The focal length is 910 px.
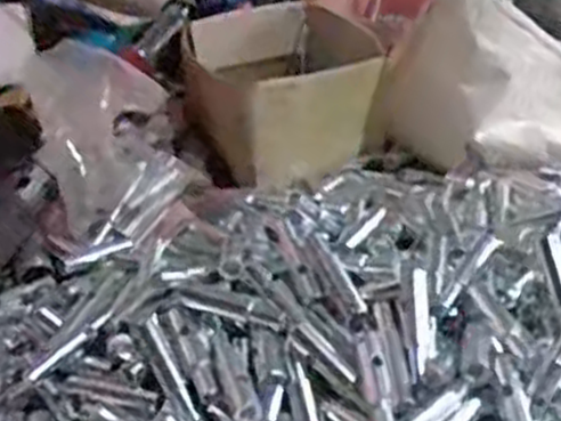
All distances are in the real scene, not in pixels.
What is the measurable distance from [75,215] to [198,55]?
0.752 ft

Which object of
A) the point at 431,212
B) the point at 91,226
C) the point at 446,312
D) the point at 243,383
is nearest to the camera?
the point at 243,383

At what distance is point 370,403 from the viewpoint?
375 millimetres

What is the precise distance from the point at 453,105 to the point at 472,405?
41.2 centimetres

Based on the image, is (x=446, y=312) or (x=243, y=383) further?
(x=446, y=312)

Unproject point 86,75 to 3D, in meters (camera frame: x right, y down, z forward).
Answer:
(-0.133, -0.092, 0.632)

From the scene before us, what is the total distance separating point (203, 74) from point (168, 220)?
21.2 centimetres

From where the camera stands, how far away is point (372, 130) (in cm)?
74.5

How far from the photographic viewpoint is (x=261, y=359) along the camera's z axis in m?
0.404

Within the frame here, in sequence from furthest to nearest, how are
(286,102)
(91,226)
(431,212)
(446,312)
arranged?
(286,102)
(91,226)
(431,212)
(446,312)

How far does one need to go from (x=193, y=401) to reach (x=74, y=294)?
0.375 feet

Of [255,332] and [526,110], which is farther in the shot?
[526,110]

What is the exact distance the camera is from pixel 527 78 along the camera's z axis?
628mm

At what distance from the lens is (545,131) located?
646 millimetres

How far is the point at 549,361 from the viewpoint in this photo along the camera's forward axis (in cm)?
39.6

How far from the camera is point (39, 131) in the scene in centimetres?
65.6

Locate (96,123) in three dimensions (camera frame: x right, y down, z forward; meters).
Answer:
(-0.124, -0.059, 0.624)

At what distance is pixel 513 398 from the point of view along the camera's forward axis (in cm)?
38.3

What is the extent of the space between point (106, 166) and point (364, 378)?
30.2cm

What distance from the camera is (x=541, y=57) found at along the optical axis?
62.3 cm

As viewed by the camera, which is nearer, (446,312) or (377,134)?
(446,312)

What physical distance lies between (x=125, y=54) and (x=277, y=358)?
476 millimetres

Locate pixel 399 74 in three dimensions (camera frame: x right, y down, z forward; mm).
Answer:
(98, -111, 741)
